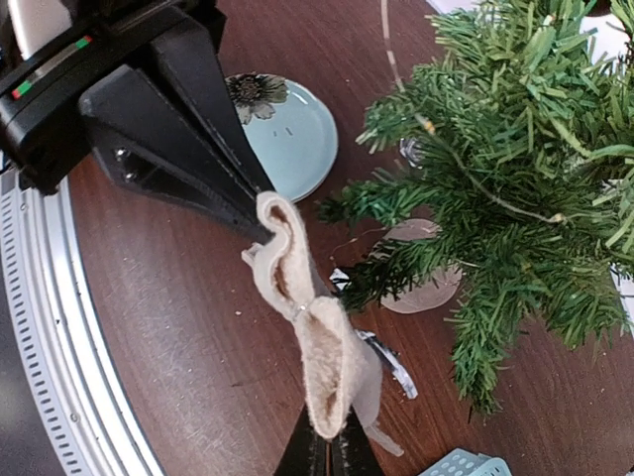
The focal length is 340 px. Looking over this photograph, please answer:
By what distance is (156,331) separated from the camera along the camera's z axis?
316mm

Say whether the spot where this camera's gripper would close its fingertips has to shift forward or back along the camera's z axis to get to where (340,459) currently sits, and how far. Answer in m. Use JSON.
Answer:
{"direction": "back", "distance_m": 0.029}

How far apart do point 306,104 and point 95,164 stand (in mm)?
287

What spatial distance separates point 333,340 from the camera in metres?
0.087

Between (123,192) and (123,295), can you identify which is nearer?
(123,295)

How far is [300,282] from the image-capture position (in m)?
0.100

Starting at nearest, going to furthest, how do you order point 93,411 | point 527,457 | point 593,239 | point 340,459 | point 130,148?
point 340,459, point 130,148, point 593,239, point 93,411, point 527,457

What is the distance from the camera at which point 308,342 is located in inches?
3.46

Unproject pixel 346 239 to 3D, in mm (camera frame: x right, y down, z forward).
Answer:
(27, 4, 376)

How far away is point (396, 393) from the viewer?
1.088 ft

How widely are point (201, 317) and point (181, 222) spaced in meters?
0.109

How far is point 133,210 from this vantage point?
35.1cm

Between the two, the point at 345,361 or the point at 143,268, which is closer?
the point at 345,361

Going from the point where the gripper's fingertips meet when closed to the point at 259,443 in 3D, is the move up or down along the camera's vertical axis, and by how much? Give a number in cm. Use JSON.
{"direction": "down", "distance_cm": 16.0}

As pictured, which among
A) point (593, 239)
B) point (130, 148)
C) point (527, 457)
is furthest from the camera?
point (527, 457)

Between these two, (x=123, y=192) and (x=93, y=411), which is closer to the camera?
(x=93, y=411)

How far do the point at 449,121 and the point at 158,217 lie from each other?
320 millimetres

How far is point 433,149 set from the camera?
16.9 centimetres

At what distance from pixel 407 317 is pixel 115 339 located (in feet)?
1.065

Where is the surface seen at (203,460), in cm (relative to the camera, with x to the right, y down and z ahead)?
(-12.4, 23.5, 28.2)

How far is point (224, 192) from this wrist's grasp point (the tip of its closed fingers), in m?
0.076

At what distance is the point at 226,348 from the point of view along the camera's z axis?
12.72 inches

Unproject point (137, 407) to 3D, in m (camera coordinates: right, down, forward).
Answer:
(-0.196, 0.182, 0.288)

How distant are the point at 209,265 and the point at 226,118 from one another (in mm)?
273

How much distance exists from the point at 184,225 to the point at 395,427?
1.062 ft

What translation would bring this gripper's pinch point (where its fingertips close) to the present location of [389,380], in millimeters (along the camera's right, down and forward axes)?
(72, 102, 244)

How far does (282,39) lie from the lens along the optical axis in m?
0.462
